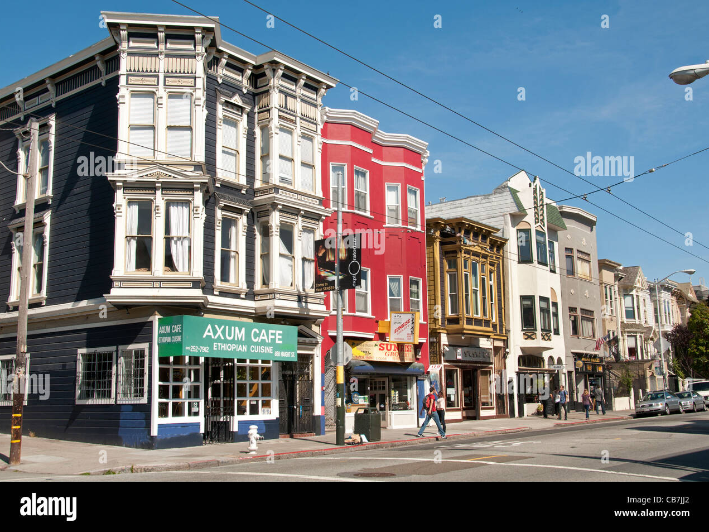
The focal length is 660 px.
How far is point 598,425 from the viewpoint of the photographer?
3057 cm

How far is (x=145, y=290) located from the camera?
65.4 feet

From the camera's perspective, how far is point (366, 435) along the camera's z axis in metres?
21.9

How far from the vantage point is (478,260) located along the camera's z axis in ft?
119

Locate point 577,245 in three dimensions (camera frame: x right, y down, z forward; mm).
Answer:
(16010, -1441, 47399)

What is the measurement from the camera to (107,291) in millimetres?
21222

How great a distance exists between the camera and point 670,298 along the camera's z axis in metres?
69.7

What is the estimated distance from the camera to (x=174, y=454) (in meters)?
18.0

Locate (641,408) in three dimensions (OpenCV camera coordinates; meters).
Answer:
(17.17, 8.52, 39.56)

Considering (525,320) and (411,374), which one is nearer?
(411,374)

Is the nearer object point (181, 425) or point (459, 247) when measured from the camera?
point (181, 425)

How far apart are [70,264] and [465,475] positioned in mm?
16343

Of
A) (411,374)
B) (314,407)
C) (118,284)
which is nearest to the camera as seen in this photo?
(118,284)

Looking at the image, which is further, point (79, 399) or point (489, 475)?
point (79, 399)

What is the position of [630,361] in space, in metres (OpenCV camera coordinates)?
(20.92, 7.24, 50.15)

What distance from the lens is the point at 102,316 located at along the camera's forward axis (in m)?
21.3

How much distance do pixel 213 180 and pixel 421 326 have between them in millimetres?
13724

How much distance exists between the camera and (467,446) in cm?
1961

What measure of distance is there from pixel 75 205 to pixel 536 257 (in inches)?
1098

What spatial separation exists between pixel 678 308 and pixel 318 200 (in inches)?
2350

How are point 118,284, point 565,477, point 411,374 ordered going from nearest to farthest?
1. point 565,477
2. point 118,284
3. point 411,374

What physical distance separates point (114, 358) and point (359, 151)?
46.5 ft
